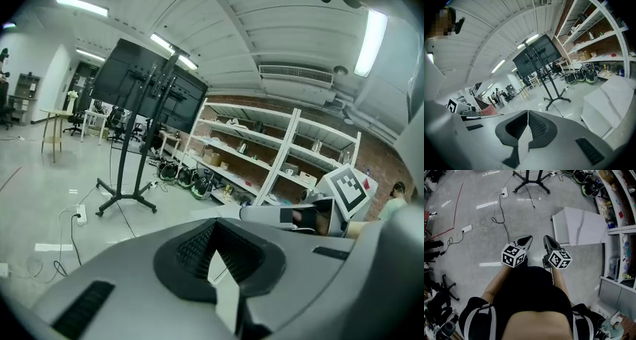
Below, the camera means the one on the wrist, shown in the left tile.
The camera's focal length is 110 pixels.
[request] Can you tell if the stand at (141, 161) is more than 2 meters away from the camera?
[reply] No.
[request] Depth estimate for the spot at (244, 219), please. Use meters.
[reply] 0.152
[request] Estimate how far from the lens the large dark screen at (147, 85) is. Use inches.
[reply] 30.3
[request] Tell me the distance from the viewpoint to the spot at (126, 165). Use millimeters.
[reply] 1877
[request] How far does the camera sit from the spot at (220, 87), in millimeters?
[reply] 3066
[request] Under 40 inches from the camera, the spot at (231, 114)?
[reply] No.
